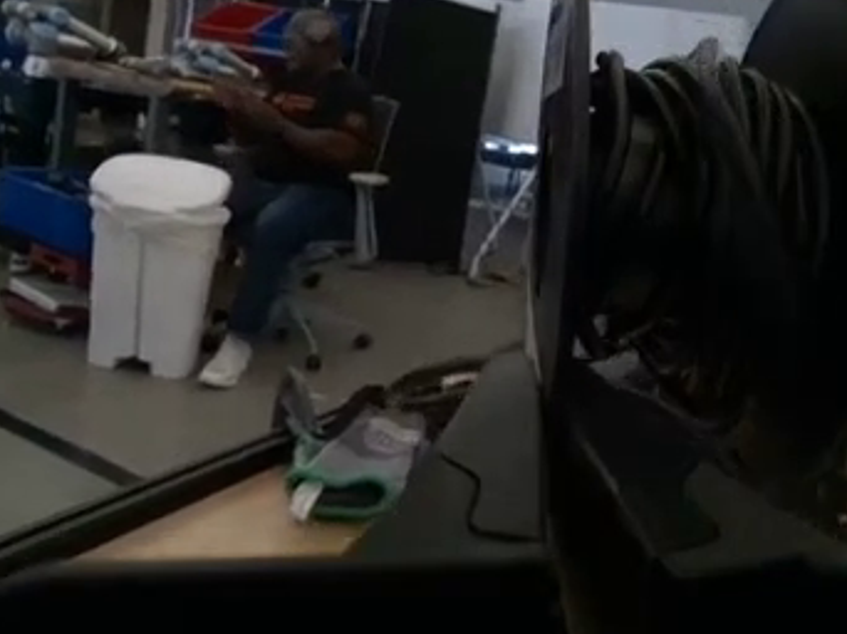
Does the round black spool lie on the left-hand or right-hand side of the gripper? Format: JSON
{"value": "right"}
In the gripper's frame of reference, is the round black spool up or down from the jaws' axis, and how much (millimetres)? Format: JSON Count down as positive.
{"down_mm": -25}
Compute the distance along the gripper's forward axis from the finger tips to the round black spool. (in millimetres) Format: JSON
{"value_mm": 12}
